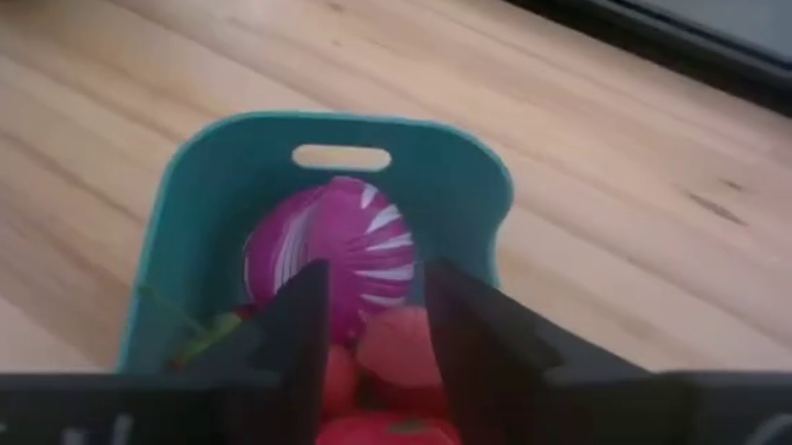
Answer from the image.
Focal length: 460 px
To get the pink lumpy fruit at x=339, y=225 to the red fruit at x=341, y=376, which way does it have to go in the frame: down or up?
down
Tell me if the fingertips are on the left or right side of the pink lumpy fruit at x=339, y=225 as seen in the image.
right
Would a 1.7 cm advance of the gripper leave its fingertips short of the spot where they're even with the pink lumpy fruit at x=339, y=225? (Y/N)
Y.
